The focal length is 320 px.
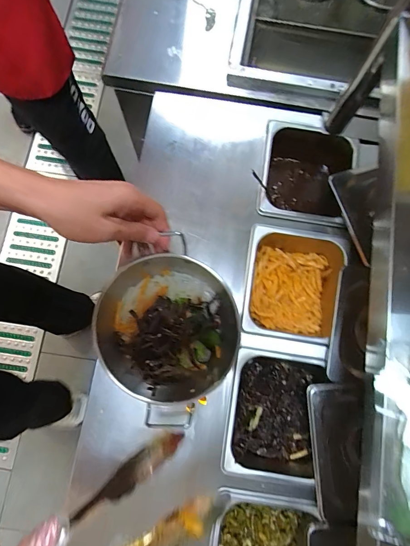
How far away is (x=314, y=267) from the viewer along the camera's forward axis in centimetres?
55.3

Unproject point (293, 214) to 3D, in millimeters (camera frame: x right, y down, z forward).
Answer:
(142, -93, 510)

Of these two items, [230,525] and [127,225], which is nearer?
[127,225]

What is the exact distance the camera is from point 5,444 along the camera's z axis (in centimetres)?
113.4

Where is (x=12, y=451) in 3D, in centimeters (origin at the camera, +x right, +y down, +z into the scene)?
(-68.3, 63.3, 113.2)

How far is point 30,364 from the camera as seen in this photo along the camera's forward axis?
1.198 metres

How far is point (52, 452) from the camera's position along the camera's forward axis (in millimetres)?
1127

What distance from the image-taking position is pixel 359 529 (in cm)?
41.3

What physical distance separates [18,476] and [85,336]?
1.687ft

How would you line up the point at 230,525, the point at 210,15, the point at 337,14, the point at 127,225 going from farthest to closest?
the point at 337,14, the point at 210,15, the point at 230,525, the point at 127,225

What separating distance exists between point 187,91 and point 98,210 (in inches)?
14.13

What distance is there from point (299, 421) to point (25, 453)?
1080mm

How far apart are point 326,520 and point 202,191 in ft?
1.627

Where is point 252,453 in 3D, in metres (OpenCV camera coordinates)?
(0.071, 0.273, 0.481)

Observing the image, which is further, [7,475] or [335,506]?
[7,475]

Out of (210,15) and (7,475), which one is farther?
(7,475)

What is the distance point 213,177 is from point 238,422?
1.302 feet

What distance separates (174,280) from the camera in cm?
45.5

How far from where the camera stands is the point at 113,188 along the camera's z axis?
0.333m

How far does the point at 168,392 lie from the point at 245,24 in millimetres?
771

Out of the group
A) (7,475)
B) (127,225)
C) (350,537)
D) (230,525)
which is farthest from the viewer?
(7,475)

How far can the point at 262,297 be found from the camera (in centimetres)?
51.0

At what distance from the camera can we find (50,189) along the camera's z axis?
313mm
